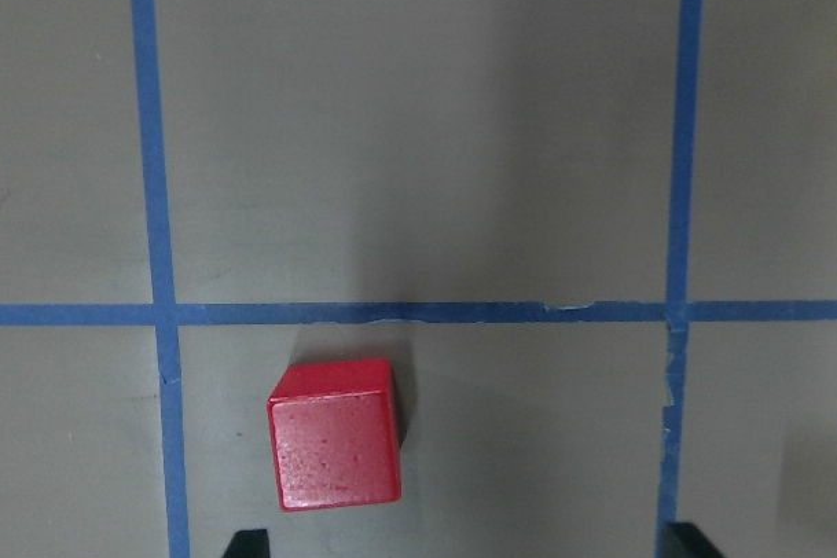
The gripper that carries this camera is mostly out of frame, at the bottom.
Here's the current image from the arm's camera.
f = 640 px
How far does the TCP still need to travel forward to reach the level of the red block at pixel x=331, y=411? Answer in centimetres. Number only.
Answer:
9.0
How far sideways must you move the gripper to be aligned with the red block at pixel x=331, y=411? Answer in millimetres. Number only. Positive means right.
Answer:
-44
